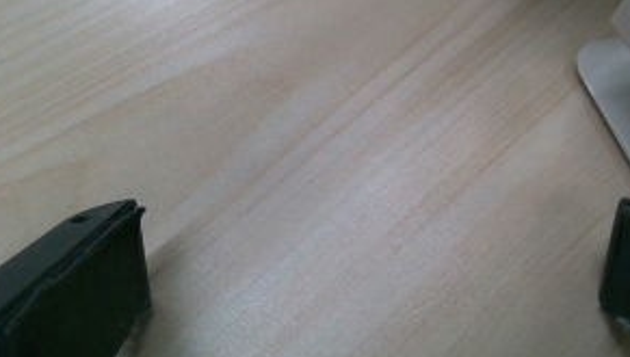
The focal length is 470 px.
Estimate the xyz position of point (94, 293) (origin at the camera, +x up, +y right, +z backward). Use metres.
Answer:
(-0.017, -0.033, -0.071)

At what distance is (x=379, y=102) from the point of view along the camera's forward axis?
0.123 m

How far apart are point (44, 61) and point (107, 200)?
4.9cm

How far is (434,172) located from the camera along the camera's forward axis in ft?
0.372

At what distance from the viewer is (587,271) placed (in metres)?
0.101

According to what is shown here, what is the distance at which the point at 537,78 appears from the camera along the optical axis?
0.126m

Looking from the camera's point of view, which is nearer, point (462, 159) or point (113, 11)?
point (462, 159)

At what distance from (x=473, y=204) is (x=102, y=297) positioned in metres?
0.080

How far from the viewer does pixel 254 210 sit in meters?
0.109

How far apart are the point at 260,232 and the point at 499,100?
7.1 cm

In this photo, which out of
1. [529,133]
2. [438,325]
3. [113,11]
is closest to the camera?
[438,325]

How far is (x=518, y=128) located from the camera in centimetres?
11.9

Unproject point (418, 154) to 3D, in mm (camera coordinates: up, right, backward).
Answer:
(6, 26, -116)

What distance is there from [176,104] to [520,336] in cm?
9.8

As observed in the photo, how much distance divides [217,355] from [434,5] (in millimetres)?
112

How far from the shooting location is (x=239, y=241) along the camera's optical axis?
106 mm

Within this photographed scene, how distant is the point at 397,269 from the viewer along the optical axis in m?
0.102

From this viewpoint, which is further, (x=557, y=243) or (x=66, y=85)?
(x=66, y=85)

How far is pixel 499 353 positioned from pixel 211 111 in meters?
0.088

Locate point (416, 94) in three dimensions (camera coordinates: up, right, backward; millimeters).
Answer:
(22, 27, -124)

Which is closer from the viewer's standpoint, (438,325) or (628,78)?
(438,325)

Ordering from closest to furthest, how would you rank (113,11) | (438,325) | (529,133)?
1. (438,325)
2. (529,133)
3. (113,11)

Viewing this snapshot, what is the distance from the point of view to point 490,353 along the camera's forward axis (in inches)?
3.70
